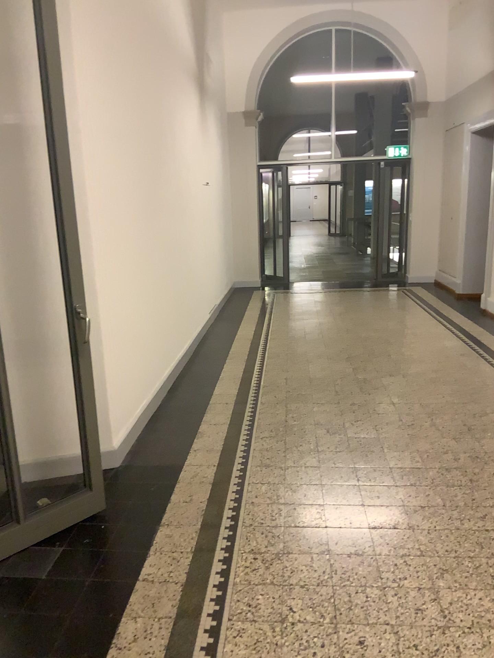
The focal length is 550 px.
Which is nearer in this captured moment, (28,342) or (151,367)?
(28,342)

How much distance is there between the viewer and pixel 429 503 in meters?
2.74

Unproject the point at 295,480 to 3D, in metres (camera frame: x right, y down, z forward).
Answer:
(0.28, 0.88, 3.02)

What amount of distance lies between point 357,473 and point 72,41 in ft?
8.96

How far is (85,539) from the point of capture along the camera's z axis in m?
2.53

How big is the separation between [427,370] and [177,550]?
3.11m

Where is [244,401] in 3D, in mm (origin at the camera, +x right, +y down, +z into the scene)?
(-12, 614, 4230)

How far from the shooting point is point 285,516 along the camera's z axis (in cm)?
267

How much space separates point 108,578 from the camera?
2.26 meters

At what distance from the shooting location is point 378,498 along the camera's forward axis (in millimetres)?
2805

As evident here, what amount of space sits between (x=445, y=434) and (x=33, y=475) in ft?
8.26

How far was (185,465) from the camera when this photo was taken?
3230 mm

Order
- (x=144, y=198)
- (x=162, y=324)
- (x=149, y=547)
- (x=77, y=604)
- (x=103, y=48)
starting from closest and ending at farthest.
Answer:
(x=77, y=604) → (x=149, y=547) → (x=103, y=48) → (x=144, y=198) → (x=162, y=324)

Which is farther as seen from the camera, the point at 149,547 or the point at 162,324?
the point at 162,324

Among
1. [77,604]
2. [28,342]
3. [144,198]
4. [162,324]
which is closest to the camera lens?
[77,604]

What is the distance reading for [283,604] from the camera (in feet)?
6.87

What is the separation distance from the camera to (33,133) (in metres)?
2.81

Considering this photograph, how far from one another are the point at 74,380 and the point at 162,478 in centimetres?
84

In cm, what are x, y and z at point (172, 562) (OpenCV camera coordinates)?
(-32, 104, 235)

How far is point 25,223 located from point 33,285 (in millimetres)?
326

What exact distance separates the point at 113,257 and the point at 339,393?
6.79 feet

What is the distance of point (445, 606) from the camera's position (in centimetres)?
206
